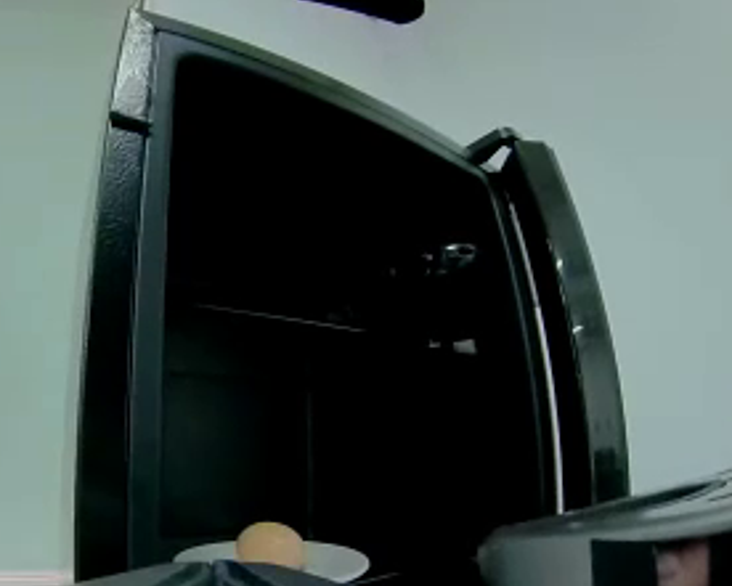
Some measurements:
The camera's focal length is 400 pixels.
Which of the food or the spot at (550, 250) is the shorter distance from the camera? the food
